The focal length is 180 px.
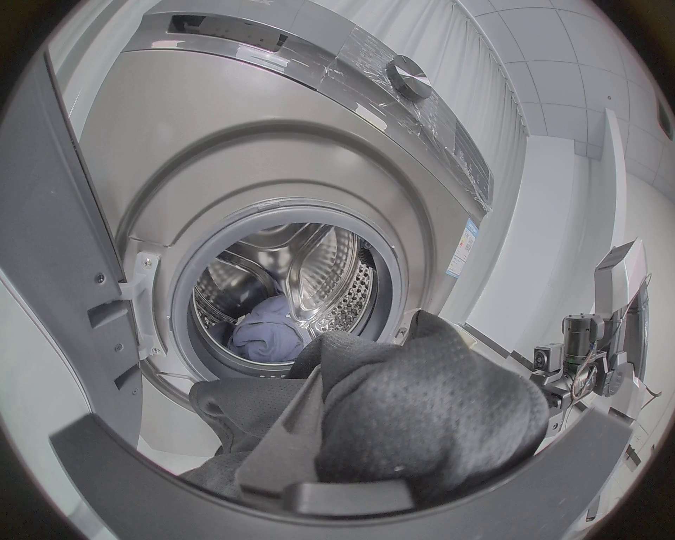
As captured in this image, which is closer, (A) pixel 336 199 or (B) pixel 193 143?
(B) pixel 193 143

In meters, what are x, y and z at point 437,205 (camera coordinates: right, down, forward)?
(0.141, -0.091, 0.229)

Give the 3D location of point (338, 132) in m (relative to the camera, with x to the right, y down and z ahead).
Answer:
(0.001, -0.127, 0.144)

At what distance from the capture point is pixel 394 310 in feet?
0.92

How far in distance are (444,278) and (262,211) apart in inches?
12.51

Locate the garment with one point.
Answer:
(428, 401)

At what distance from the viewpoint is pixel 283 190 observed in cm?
15.7

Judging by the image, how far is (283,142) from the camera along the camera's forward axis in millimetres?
138

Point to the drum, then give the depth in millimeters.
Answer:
(320,271), 549 millimeters

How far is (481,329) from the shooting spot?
1.74 metres

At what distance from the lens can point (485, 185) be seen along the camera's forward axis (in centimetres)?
26.0

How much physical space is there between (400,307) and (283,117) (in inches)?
11.63

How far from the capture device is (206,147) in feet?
0.36

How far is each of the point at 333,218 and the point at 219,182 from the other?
0.11m

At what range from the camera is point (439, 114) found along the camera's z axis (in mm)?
173

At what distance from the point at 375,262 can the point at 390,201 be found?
0.327 ft

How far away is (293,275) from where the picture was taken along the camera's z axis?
0.49 meters

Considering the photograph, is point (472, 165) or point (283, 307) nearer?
point (472, 165)

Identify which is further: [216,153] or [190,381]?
[190,381]
